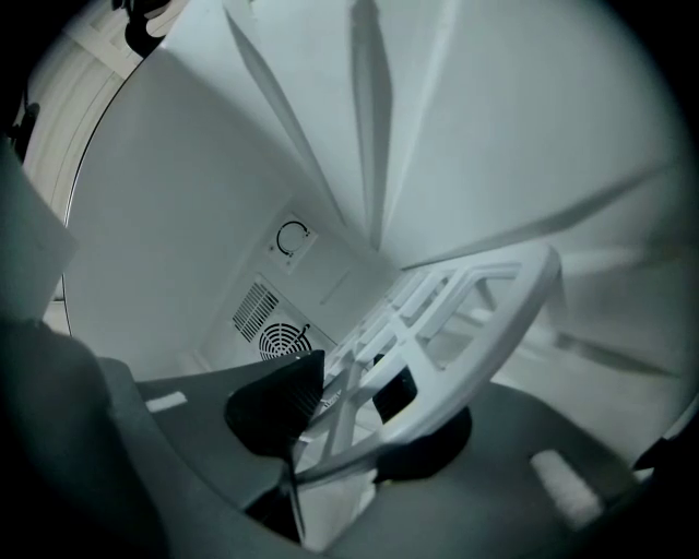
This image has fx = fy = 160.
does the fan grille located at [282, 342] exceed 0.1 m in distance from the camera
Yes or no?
yes
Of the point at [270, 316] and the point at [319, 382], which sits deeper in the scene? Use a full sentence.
In terms of distance to the camera, between the point at [270, 316] and the point at [319, 382] the larger belongs to the point at [270, 316].
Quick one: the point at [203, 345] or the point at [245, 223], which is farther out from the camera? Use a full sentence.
Comparing the point at [203, 345] and the point at [245, 223], the more distant object is the point at [203, 345].
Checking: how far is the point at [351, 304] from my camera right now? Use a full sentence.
The point at [351, 304] lies at roughly 0.198 m from the camera.
